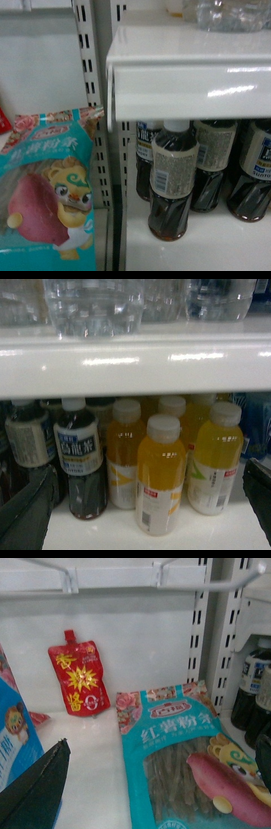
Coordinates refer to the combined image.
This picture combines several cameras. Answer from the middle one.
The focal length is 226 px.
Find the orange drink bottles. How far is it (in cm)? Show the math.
Pixel: (162, 471)
Edge pixels: (136, 472), (183, 478)
Size in pixels = √((183 - 136)² + (478 - 472)²) = 47 px
Actual size ≈ 6.4 cm
Distance from the camera = focal length × actual size / size in pixels = 226 × 6.4 / 47 = 30.8 cm
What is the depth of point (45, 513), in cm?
8.9
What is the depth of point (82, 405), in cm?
30.6
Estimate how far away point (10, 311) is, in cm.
19.8
